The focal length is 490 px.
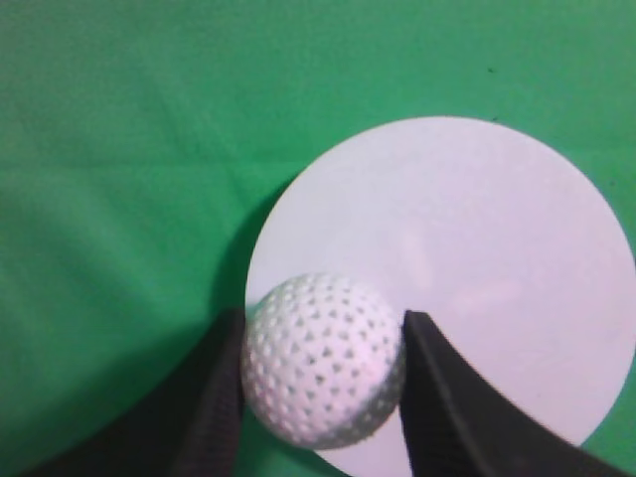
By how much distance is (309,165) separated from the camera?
0.174m

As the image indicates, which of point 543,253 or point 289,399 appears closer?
point 289,399

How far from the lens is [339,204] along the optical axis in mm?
161

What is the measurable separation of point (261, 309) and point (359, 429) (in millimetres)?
33

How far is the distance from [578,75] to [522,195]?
0.041 metres

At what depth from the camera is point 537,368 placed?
154 millimetres

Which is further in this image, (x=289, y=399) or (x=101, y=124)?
(x=101, y=124)

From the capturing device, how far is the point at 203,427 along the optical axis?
7.1 centimetres

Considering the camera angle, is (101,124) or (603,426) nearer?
(603,426)

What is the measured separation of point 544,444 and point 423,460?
0.030 meters

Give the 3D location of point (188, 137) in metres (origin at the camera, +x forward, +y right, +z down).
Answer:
(0.187, -0.049, -0.032)

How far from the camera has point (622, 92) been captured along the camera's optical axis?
0.488 ft

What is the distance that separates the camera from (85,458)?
0.062m

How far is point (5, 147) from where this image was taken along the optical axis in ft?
0.680

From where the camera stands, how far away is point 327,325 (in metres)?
0.103

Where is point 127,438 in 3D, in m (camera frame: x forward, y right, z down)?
(0.067, -0.026, 0.030)

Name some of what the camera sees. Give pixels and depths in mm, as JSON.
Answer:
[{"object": "flat white round plate", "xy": [467, 258], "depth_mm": 156}, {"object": "white dimpled ball", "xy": [323, 361], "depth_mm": 100}, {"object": "green table cloth", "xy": [120, 179], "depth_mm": 195}]

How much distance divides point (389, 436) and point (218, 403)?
0.099m
